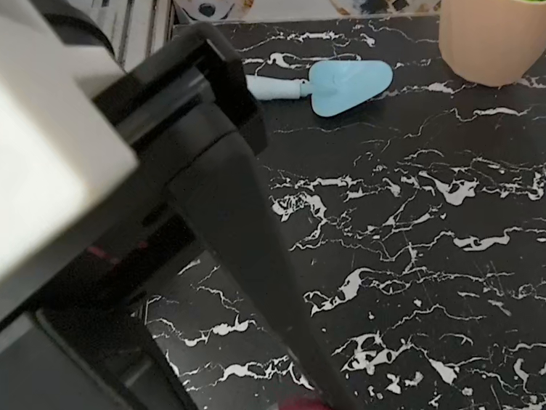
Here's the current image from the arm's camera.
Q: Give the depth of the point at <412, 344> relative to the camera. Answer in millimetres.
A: around 393 mm
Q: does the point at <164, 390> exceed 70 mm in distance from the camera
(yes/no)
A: yes
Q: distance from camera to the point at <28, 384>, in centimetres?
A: around 10.9 cm
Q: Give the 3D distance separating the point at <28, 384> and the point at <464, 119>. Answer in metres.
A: around 0.469 m
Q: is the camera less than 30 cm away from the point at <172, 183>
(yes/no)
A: yes
